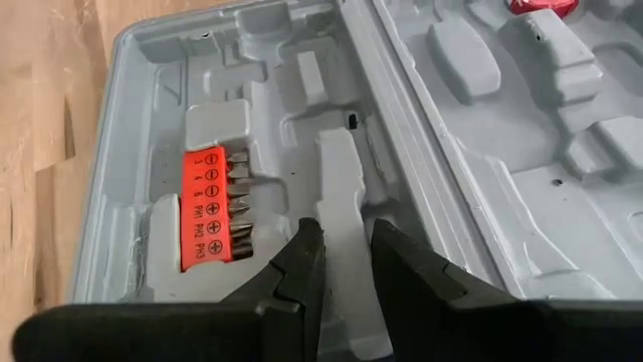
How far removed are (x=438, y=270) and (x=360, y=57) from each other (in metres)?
0.10

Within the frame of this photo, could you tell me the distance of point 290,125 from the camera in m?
0.14

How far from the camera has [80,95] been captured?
0.18 meters

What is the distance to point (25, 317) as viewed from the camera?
0.12 meters

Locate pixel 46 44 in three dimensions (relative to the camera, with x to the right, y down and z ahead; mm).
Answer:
(-171, -85, 201)

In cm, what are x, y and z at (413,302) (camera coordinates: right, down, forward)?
(2.0, 2.6, 7.1)

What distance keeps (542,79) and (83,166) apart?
21.6 centimetres

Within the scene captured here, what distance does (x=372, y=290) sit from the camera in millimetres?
97

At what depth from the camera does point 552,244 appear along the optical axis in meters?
0.11

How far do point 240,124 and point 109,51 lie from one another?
0.410ft

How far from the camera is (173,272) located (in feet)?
0.35

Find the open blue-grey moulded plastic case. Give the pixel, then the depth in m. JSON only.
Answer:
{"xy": [290, 111], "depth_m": 0.145}

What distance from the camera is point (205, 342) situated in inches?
1.38

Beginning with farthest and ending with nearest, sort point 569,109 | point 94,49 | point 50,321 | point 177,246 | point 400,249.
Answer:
1. point 94,49
2. point 569,109
3. point 177,246
4. point 400,249
5. point 50,321

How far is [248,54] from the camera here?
165 millimetres

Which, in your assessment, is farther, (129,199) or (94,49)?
(94,49)

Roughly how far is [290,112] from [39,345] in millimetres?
121

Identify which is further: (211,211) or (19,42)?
(19,42)
